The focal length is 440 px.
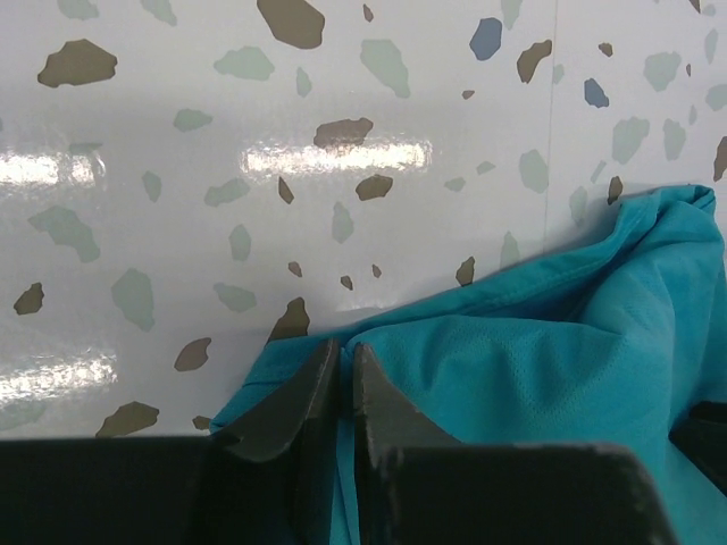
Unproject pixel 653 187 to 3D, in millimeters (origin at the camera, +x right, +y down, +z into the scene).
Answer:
(132, -41, 204)

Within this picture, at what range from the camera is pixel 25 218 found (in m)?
0.122

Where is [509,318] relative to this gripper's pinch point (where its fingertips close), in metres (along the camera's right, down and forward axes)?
(0.059, -0.009, 0.014)

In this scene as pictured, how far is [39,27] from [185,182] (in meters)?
0.051

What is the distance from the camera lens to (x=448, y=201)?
0.168 metres

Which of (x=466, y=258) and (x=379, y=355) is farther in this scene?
(x=466, y=258)

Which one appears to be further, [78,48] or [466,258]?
[466,258]

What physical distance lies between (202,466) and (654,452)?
7.17 inches

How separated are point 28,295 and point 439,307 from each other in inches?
5.23

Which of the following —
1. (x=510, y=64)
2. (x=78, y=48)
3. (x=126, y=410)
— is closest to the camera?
(x=78, y=48)

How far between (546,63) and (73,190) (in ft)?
0.557

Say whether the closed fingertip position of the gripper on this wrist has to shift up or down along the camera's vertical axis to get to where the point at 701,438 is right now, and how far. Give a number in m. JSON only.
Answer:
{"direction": "down", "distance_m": 0.048}

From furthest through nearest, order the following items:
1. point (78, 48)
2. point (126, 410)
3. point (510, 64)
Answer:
point (510, 64) > point (126, 410) > point (78, 48)

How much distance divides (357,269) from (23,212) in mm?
101

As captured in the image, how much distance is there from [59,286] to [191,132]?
60 mm

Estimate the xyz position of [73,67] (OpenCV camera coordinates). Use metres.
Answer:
(-0.081, -0.057, 0.119)

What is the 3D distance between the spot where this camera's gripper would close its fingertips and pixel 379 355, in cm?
1.3

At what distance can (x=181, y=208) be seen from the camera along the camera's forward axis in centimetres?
13.6

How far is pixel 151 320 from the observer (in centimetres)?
13.9

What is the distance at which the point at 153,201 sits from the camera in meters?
0.132

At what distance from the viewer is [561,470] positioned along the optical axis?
0.032 meters

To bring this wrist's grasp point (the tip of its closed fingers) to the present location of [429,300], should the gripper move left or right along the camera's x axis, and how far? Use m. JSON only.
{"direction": "right", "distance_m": 0.031}

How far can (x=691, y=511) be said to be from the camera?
20.7 centimetres

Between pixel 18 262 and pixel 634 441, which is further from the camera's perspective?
pixel 634 441

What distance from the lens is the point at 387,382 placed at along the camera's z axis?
104 mm

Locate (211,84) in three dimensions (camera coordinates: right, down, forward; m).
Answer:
(-0.047, -0.057, 0.131)

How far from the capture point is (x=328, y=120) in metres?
0.146
